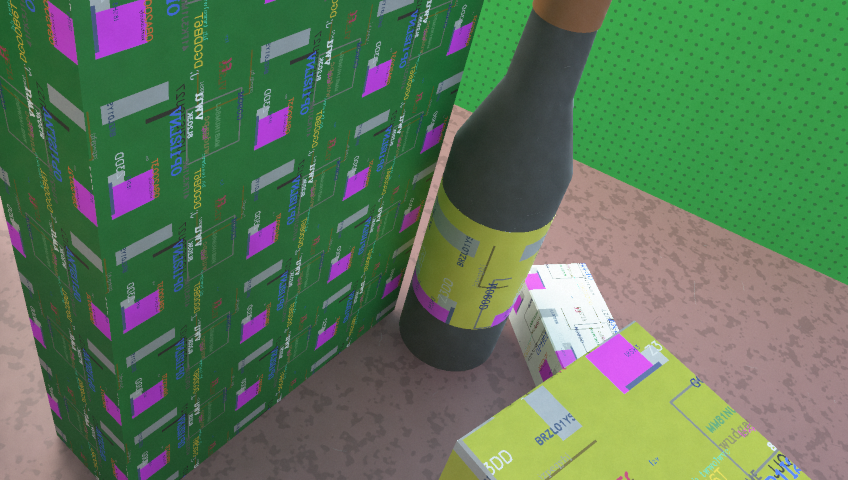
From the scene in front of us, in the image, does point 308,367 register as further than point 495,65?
No

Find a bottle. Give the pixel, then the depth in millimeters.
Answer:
[500, 192], 344 millimeters

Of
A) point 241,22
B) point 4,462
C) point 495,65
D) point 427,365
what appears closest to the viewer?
point 241,22

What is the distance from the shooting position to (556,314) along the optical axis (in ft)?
1.440

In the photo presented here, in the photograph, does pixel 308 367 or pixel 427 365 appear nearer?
pixel 308 367

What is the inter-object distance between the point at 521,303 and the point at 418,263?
0.264 ft

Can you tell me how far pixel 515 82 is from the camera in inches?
12.87

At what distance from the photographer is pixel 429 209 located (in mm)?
535

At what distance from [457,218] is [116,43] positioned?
208mm

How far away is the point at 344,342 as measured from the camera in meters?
0.426

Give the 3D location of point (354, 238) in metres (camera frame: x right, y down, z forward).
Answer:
(-0.033, -0.001, 0.356)

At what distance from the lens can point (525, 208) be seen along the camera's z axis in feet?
1.148

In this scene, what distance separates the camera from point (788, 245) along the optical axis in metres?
0.644

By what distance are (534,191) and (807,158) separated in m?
0.357

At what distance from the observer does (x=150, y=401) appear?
295 mm

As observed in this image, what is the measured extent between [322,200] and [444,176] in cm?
8.3

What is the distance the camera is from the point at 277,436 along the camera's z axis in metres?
0.386

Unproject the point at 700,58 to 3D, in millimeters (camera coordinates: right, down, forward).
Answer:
(214, -141, 585)
